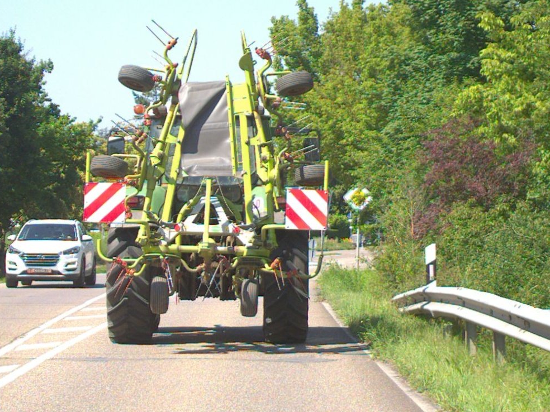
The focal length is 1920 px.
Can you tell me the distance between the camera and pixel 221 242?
21.7 metres

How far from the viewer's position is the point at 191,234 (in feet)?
64.8

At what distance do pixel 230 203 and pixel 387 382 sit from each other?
426 centimetres

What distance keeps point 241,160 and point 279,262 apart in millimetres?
1194

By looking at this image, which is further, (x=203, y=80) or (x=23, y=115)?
(x=23, y=115)

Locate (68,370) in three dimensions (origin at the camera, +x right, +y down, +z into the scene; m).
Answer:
(-1.95, 1.54, 18.01)

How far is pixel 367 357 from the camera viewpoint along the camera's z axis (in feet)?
66.2

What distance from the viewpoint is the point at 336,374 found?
17966mm

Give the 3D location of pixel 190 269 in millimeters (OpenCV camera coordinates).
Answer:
(-880, 655, 19882)

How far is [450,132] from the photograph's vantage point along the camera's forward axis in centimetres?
4020

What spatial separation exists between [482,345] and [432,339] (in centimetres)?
180

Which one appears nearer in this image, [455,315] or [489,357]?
[489,357]

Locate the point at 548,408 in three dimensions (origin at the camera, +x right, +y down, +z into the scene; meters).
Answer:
(1.90, 1.41, 13.37)

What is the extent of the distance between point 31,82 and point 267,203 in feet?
190

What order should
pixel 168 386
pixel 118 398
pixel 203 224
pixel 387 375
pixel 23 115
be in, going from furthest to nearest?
pixel 23 115
pixel 203 224
pixel 387 375
pixel 168 386
pixel 118 398

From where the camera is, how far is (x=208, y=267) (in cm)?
2154

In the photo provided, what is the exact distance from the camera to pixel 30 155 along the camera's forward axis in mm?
76866

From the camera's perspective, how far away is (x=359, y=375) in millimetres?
17616

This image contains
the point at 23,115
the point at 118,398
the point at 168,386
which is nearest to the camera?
the point at 118,398

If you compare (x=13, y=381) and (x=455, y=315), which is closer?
(x=13, y=381)

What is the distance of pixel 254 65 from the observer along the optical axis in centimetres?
1954

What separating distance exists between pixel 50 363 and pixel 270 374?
251cm

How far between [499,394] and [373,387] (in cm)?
247
